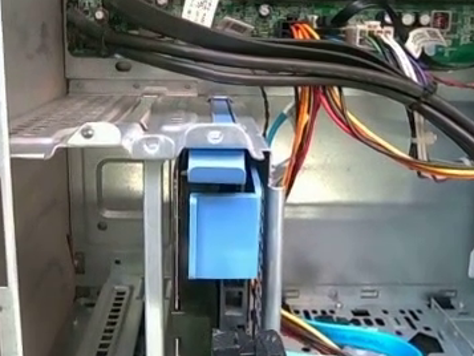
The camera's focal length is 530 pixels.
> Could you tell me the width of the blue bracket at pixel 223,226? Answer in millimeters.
21 mm
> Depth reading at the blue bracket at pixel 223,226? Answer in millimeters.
156 mm
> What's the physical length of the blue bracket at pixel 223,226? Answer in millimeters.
40 mm
